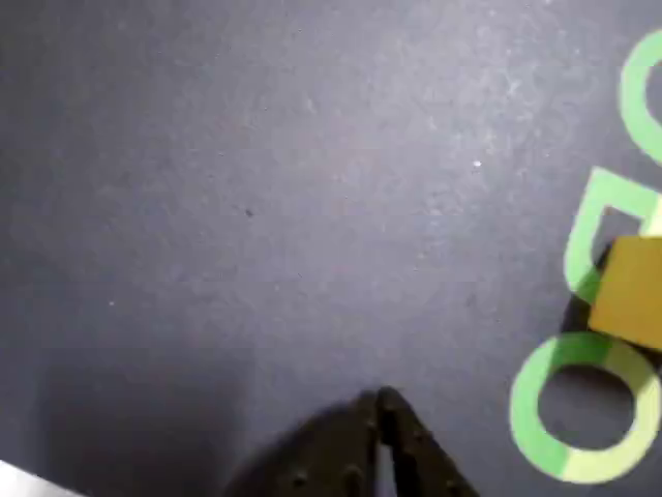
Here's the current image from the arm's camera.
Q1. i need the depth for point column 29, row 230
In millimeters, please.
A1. I'd say 96 mm.

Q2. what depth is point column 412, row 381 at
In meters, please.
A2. Roughly 0.10 m from the viewpoint.

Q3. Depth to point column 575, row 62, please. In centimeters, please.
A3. Its depth is about 10 cm.

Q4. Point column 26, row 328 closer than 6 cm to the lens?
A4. No

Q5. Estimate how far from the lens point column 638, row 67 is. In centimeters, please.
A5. I'd say 10 cm.

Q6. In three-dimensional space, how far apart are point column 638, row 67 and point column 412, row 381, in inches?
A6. It's about 4 in.

